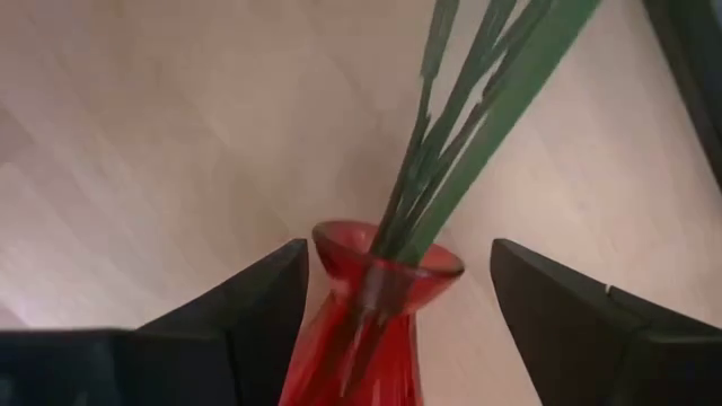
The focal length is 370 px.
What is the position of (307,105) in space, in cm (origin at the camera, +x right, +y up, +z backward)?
(-1.7, 3.0, -11.7)

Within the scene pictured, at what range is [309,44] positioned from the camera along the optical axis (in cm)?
11.3

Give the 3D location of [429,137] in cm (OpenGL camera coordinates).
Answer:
(2.3, 2.1, -12.3)

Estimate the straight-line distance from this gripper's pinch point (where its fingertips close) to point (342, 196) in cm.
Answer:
3.0

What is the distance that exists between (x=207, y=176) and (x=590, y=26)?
0.14m

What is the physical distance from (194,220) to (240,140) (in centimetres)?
3.1

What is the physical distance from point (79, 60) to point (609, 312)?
0.15m

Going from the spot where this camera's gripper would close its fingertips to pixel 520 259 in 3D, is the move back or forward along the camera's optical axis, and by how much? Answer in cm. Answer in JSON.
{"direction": "back", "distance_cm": 2.0}

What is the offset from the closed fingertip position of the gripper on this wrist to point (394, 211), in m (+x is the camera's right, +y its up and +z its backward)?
(0.001, 0.015, -0.014)

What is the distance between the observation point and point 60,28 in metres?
0.10

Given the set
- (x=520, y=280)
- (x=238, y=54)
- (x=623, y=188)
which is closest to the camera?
(x=520, y=280)

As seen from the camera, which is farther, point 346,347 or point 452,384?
point 452,384

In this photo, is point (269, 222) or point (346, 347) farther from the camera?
point (269, 222)

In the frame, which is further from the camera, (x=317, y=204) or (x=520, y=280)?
(x=317, y=204)

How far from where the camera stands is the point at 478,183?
0.13 m

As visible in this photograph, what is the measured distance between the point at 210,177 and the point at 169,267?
3.4 centimetres

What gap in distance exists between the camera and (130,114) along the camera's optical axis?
111 mm

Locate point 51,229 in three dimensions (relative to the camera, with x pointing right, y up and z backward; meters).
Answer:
(-0.098, -0.009, -0.116)

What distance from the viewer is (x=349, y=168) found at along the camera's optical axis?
0.12 meters

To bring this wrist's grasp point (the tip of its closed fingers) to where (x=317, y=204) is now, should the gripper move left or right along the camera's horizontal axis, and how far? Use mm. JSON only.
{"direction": "left", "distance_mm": 25}

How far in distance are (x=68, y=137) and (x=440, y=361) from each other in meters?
0.15

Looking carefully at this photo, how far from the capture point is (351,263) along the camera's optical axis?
9.8 cm

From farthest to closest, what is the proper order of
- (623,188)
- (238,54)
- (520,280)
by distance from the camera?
(623,188), (238,54), (520,280)

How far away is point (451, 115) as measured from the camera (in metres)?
0.12

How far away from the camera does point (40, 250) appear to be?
11.6cm

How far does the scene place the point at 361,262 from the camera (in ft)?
0.32

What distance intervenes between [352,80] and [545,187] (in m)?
0.08
